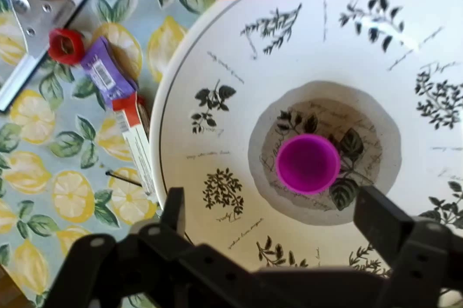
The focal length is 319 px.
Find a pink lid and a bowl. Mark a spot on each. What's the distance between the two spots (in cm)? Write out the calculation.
Pink lid: pixel (308, 164), depth ≈ 32.4 cm
Bowl: pixel (236, 143), depth ≈ 35.3 cm
Offset in the image plane ≈ 7.4 cm
Depth offset = 35.3 - 32.4 = 2.9 cm
Straight-line distance = √(offset in the image plane² + depth offset²) = √(7.4² + 2.9²) = 7.9 cm
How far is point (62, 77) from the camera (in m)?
0.411
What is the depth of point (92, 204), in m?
0.453
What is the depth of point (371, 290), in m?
0.088
